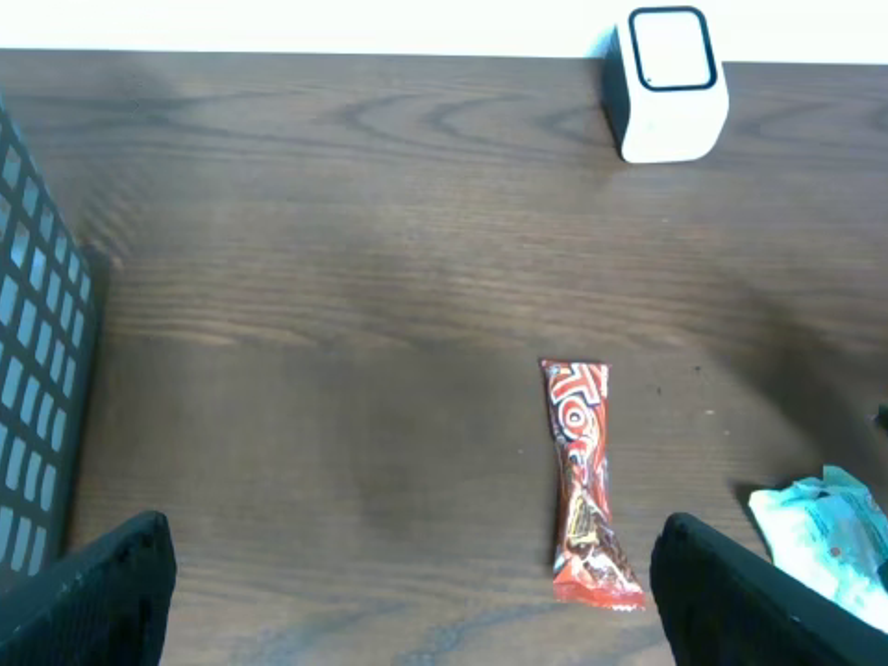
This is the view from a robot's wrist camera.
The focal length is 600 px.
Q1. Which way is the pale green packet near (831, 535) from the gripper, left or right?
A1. Right

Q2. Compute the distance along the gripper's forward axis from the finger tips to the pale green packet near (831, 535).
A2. 212 millimeters

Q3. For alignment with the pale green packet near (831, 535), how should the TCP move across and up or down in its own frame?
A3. 267 millimeters to the right and 209 millimeters down

